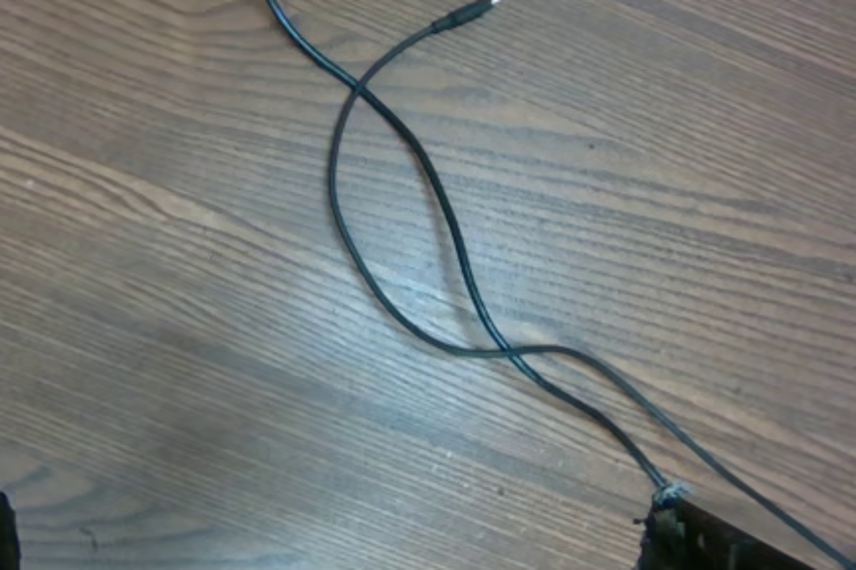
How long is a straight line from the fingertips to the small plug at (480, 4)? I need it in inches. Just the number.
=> 14
